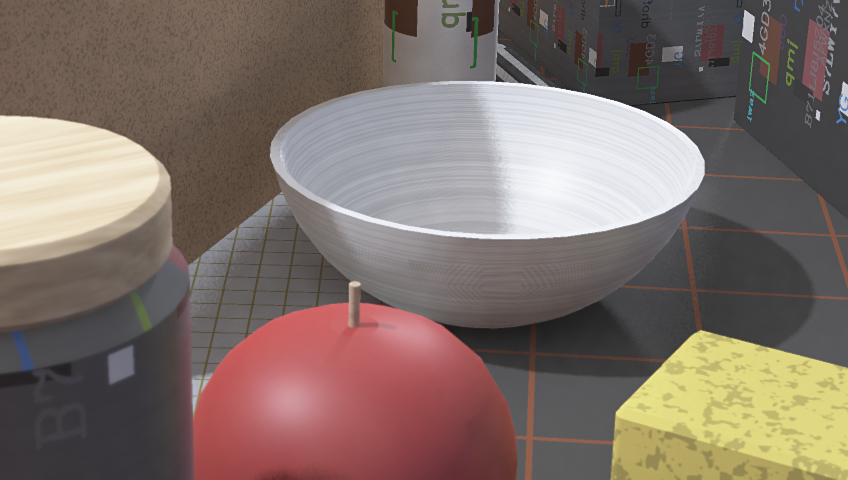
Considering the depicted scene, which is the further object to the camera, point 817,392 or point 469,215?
point 469,215

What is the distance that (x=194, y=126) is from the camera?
60.7cm

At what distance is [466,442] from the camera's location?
0.41 metres

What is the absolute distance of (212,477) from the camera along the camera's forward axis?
41.6 centimetres

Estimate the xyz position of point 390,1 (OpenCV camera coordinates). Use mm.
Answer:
(-12, -87, 695)

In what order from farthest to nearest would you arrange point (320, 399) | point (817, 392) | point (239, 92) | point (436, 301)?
point (239, 92)
point (436, 301)
point (817, 392)
point (320, 399)

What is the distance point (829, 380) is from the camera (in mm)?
499

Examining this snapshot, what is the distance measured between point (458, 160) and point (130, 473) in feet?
1.08

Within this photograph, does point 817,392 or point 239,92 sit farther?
point 239,92

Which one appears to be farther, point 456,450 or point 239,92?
point 239,92

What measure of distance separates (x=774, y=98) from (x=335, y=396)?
366mm

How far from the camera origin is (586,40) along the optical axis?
2.540ft

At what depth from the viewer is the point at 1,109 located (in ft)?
1.64

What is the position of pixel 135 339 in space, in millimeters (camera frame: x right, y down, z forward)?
(-49, 17, 326)

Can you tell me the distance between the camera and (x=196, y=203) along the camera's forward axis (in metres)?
0.62

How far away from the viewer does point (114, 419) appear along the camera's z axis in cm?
32.8

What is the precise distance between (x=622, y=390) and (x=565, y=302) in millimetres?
31

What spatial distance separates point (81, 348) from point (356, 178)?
0.32 m

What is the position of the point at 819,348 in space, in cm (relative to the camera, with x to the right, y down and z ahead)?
(12.1, 3.3, 58.3)

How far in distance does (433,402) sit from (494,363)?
0.518 ft

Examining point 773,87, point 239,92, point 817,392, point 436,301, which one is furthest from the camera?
point 773,87

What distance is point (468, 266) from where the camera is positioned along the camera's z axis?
539 mm

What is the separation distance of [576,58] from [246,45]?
0.20 m
